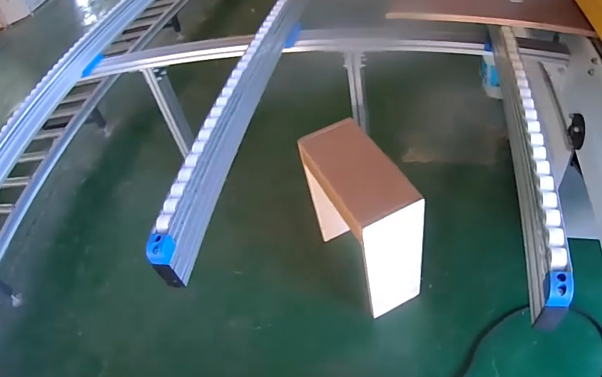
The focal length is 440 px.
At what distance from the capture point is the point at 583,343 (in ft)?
4.38

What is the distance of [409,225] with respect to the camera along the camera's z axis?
4.165 feet

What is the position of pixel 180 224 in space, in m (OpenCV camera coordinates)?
(-0.226, 0.062, 0.793)

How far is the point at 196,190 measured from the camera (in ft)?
2.78

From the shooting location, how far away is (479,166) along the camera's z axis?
6.197 feet

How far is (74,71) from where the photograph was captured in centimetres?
156.0

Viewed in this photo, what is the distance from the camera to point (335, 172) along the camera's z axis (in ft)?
4.25

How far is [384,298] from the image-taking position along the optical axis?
1453mm

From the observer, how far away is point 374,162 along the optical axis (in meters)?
1.34

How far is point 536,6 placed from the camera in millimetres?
1114

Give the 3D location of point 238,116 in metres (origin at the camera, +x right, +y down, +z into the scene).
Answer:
(-0.150, -0.172, 1.022)
